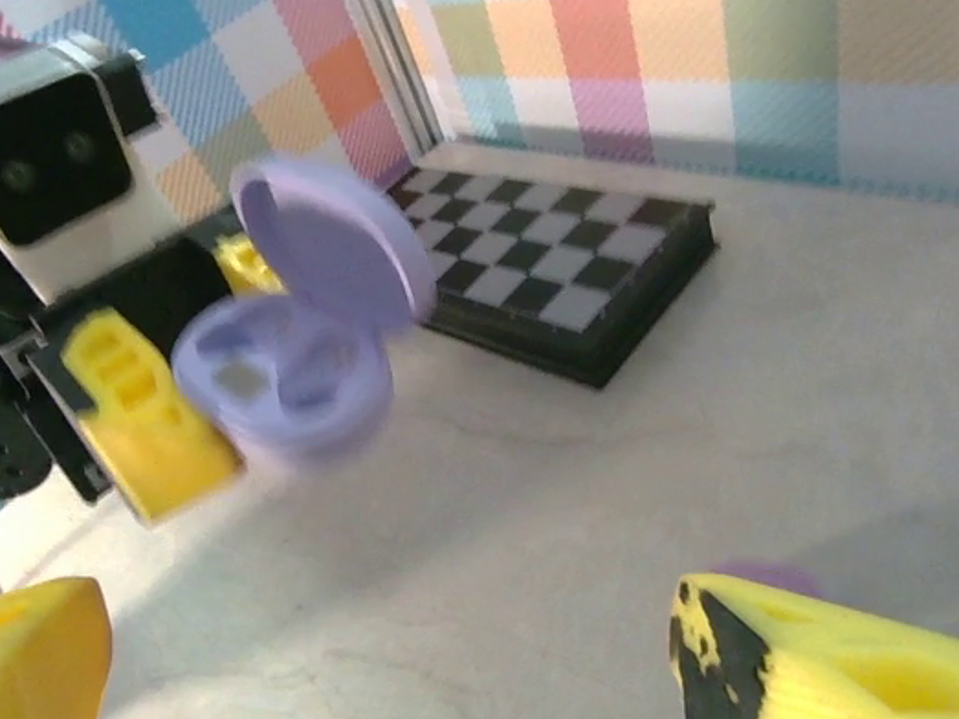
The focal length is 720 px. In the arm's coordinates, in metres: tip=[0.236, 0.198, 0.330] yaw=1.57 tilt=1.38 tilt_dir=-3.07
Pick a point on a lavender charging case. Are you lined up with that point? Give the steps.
Lavender charging case: pixel (288, 371)
Where the gripper would land if lowered vertically: below the picture
Gap right in the picture ≈ -0.028 m
Gap up in the picture ≈ 0.072 m
Picture right, in the arm's axes = (cos(yaw), sin(yaw)) = (cos(1.57), sin(1.57)) = (0.001, 1.000)
Picture up, in the arm's axes = (-sin(yaw), cos(yaw)) = (-1.000, 0.001)
Move = gap right × picture right + gap up × picture up = -0.028 × (0.001, 1.000) + 0.072 × (-1.000, 0.001) = (-0.072, -0.028) m
Target = tip + move = (0.236, 0.198) + (-0.072, -0.028) = (0.164, 0.170) m
Distance to move = √((-0.072)² + (-0.028)²) = 0.077 m
Lined up (within 0.02 m)? 0.077 ≥ 0.02, so no
